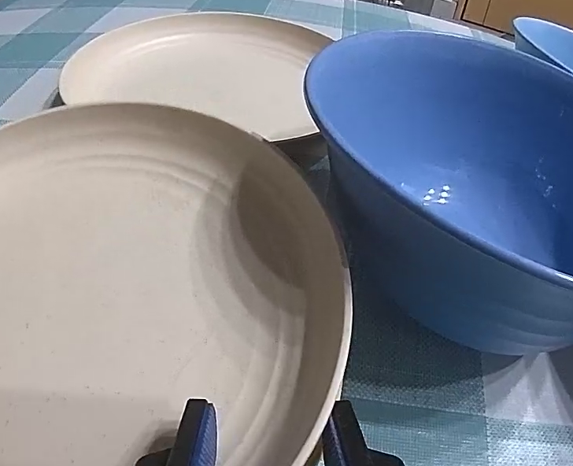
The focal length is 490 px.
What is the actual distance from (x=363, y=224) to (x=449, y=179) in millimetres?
130

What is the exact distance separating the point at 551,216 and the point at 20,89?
1.462ft

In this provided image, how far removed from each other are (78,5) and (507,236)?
0.594 meters

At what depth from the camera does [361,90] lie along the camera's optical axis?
242mm

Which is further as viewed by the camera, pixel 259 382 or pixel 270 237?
pixel 270 237

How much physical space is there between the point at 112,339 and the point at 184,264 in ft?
0.131

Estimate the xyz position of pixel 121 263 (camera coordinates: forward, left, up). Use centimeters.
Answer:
(17.6, 6.3, -1.1)

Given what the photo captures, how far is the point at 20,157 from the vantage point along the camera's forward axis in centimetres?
19.1

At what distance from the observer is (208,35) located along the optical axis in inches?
17.36

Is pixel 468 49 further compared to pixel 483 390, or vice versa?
pixel 468 49

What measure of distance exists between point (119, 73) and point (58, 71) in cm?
10.0

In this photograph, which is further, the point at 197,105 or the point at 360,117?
the point at 197,105

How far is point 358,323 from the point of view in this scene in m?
0.233

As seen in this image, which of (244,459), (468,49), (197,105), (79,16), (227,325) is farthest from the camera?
(79,16)

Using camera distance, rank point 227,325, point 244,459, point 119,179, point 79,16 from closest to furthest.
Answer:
1. point 244,459
2. point 227,325
3. point 119,179
4. point 79,16

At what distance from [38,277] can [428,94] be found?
0.759ft

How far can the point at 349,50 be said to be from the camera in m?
0.230

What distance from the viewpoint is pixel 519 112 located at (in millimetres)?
273

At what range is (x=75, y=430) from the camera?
0.129 metres

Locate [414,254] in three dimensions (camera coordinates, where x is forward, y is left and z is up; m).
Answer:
(0.163, -0.044, -0.007)

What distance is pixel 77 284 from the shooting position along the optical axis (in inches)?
6.57

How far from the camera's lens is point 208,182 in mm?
202

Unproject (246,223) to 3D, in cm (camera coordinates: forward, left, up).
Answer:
(18.9, 1.6, 0.4)
